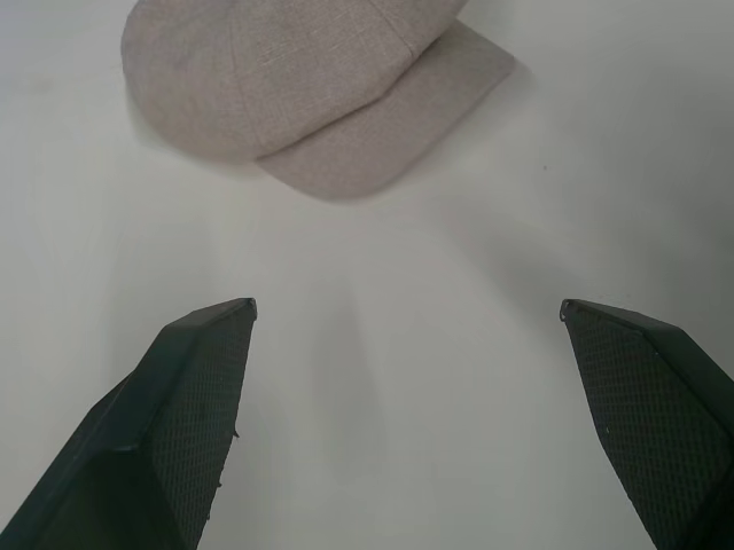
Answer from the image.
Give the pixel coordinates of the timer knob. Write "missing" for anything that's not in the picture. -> missing
